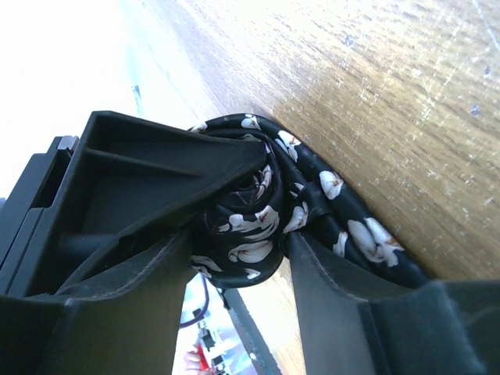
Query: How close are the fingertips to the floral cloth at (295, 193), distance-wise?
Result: 3.5 cm
